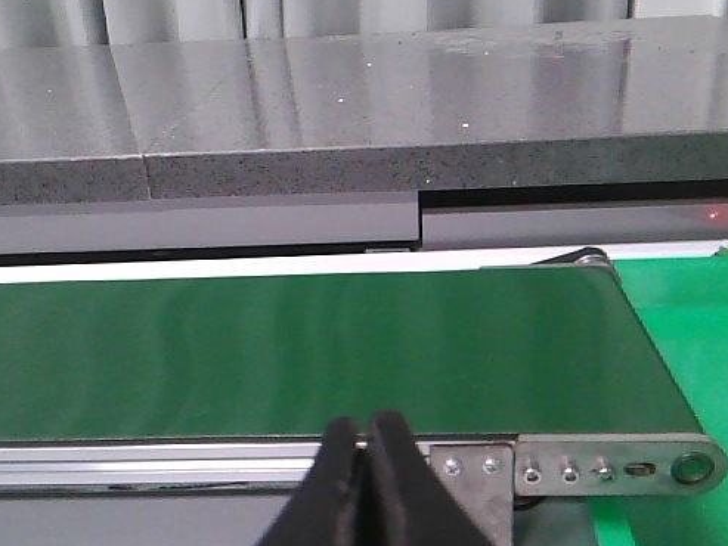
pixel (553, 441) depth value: 11.4in.
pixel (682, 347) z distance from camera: 18.1in.
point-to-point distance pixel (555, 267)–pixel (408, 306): 3.7in.
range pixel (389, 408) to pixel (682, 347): 9.4in.
